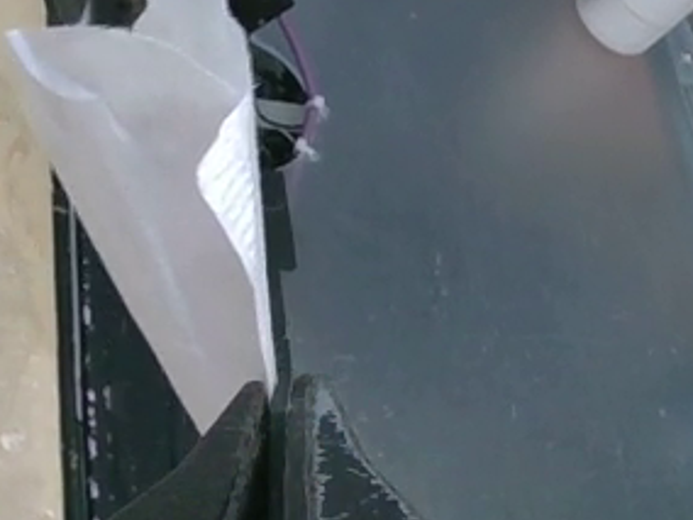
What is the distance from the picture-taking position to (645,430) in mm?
684

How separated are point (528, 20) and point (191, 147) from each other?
2.296 ft

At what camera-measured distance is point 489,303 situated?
66.6 cm

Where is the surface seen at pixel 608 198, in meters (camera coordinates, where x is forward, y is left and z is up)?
(0.765, -0.191, 0.045)

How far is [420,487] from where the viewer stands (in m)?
0.584

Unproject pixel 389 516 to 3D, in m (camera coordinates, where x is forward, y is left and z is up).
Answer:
(0.095, -0.004, -0.023)

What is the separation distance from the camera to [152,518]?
0.094 meters

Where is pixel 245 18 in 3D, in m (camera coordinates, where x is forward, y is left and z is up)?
(0.509, 0.050, 0.118)

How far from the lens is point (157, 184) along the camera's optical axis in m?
0.154

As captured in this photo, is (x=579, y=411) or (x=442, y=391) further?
(x=579, y=411)

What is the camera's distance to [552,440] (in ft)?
2.110

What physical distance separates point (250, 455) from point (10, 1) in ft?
1.794

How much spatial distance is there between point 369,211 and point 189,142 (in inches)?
19.65

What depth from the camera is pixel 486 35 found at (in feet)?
2.558

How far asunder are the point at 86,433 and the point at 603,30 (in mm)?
525

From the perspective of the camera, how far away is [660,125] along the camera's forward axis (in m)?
0.835

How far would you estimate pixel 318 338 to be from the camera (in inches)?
23.35

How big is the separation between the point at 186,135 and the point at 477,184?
0.564 m

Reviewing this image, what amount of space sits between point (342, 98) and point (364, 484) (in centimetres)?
59.4
